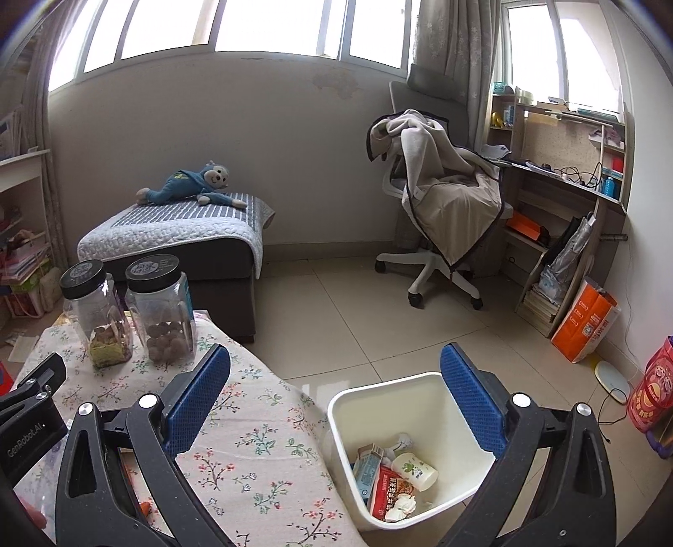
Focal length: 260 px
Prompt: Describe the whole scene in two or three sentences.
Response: A gripper with blue pads reaches into view over a white bin holding some rubbish and a flowered cloth with two dark-lidded jars on it. Behind them, a blue stuffed toy lies on the end of a bed, and an office chair with a beige blanket over it stands near a cluttered desk. Bright windows run along the top of the walls, and the floor is tiled.

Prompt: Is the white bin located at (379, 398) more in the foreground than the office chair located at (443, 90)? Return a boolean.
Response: True

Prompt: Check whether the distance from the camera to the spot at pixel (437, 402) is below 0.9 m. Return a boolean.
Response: True

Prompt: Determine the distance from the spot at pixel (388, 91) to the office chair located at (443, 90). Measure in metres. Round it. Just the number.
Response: 0.31

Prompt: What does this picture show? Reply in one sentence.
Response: It shows a room seen from a gripper with two blue-padded fingers, with a white bin and a flowered cloth in front and a bed, an office chair and a desk behind.

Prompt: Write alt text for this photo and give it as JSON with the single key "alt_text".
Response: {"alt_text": "A gripper with blue pads in a bright room with a white bin, two jars on a flowered cloth, a bed with a stuffed toy, and a desk and chair."}

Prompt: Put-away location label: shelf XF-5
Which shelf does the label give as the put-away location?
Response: The label gives shelf XF-5.

